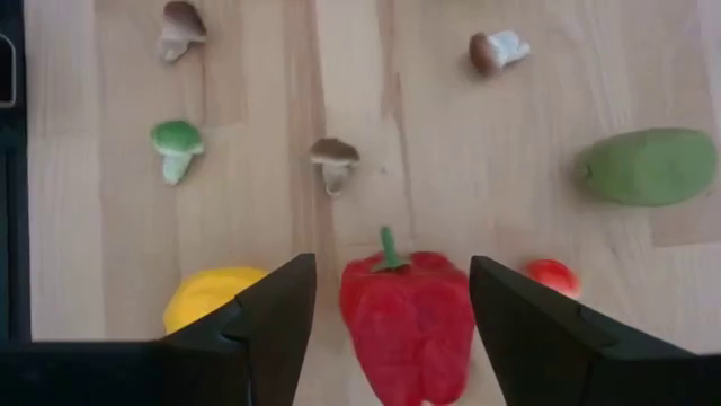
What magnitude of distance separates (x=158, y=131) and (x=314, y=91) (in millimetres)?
92

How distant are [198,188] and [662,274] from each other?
0.282m

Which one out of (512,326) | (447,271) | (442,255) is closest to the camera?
(512,326)

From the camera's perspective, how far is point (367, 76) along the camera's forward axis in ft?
0.736

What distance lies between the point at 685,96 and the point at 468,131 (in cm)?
13.5

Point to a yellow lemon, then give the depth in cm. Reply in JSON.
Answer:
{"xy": [208, 296], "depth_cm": 17.6}

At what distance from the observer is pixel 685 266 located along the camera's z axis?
0.214 metres

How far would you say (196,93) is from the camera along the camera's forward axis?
0.737ft

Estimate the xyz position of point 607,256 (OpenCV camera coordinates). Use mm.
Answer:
(145, 30, 215)

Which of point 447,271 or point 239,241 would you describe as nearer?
point 447,271

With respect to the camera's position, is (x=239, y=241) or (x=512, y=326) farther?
(x=239, y=241)

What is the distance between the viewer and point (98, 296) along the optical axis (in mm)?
217

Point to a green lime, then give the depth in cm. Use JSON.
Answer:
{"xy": [648, 166], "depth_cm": 18.1}

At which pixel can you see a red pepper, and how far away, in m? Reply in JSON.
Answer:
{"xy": [407, 321], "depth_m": 0.150}

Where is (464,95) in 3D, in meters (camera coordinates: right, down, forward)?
(0.062, -0.067, 0.223)

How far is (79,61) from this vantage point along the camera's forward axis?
0.227 m

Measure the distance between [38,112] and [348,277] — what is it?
22.1 cm

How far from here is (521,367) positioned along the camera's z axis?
0.079 metres

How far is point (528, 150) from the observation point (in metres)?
0.220

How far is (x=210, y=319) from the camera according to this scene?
0.214ft
